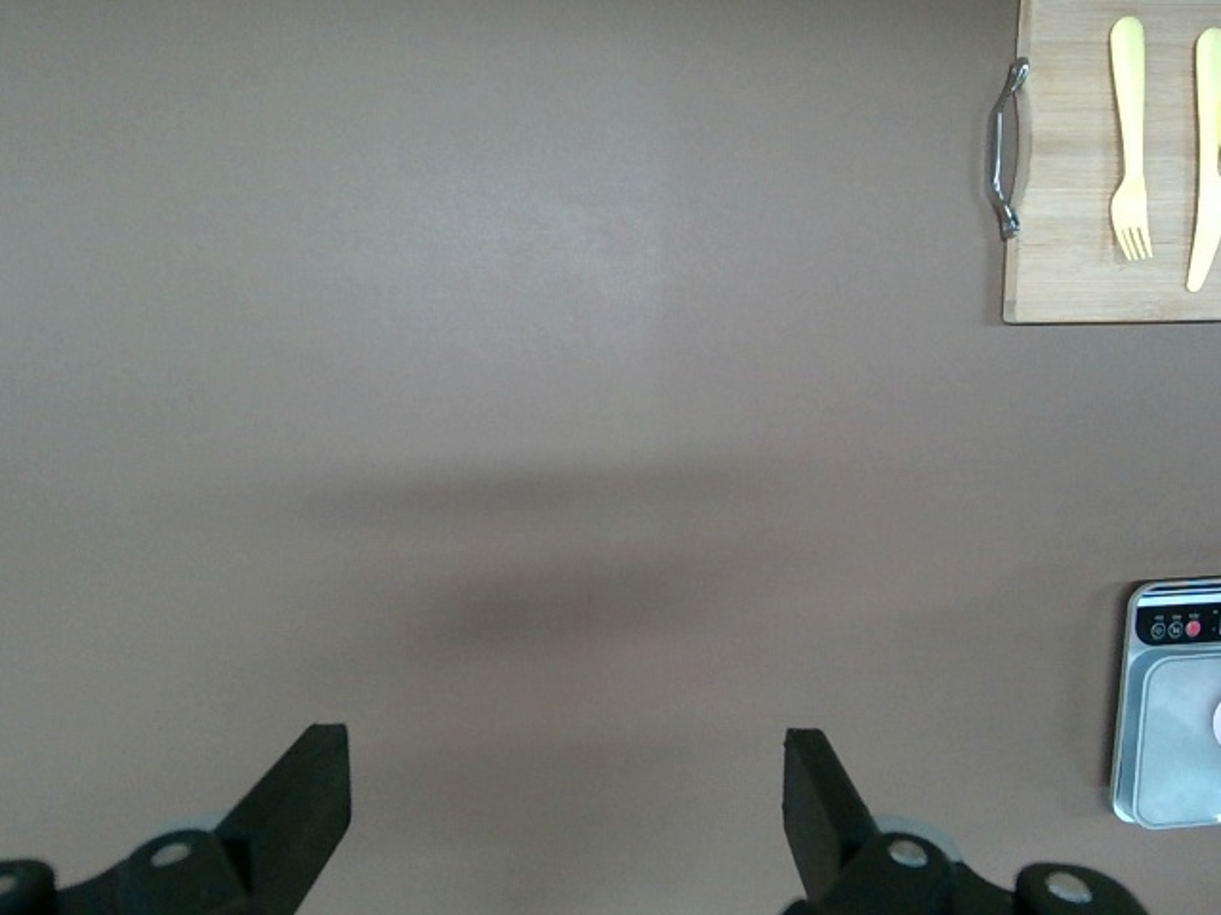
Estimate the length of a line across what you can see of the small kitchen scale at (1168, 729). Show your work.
Real span ≈ 19.9 cm
Opposite edges: (1166, 582), (1166, 828)
Span in pixels = 828 − 582 = 246 px
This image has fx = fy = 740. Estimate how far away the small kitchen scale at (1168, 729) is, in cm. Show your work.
Depth = focal length × real span ÷ span in pixels = 740 × 19.9 ÷ 246 = 59.9 cm
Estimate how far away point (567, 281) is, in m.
0.496
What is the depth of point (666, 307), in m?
0.506
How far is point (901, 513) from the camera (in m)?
0.547
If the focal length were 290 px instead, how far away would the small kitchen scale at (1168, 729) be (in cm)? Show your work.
Depth = focal length × real span ÷ span in pixels = 290 × 19.9 ÷ 246 = 23.5 cm
